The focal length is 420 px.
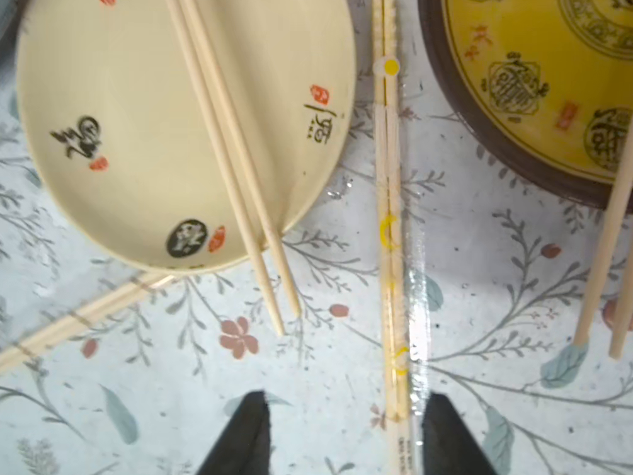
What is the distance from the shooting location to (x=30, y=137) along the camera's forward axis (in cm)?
19.0

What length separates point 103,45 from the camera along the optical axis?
0.190m

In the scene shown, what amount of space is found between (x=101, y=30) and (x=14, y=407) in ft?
0.600

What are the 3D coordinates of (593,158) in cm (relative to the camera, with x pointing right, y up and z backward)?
(9.8, 2.6, -14.1)

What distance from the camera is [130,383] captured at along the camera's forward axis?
219mm

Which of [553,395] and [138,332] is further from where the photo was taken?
[138,332]

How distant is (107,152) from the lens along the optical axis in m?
0.197

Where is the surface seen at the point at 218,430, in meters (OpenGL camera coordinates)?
(-0.044, -0.081, -0.209)

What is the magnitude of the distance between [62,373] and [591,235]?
24.8 cm

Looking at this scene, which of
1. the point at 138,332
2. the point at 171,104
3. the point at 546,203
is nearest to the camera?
the point at 546,203

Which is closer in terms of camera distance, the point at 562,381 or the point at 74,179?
the point at 562,381

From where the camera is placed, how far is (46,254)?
22.1cm

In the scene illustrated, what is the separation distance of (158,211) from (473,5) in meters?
0.153

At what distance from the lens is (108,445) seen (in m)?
0.227

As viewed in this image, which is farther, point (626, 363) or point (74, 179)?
point (74, 179)

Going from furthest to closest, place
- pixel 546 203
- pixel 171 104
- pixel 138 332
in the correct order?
1. pixel 138 332
2. pixel 171 104
3. pixel 546 203

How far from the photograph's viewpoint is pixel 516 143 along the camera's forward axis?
0.467 feet

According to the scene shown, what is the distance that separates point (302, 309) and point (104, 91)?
129 mm

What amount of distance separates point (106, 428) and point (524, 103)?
0.235 meters

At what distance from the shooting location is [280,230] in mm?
165

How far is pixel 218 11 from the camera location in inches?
6.83

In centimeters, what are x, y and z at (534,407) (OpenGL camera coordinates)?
(8.6, -6.1, -16.8)

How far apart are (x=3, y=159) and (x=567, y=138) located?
0.259 metres
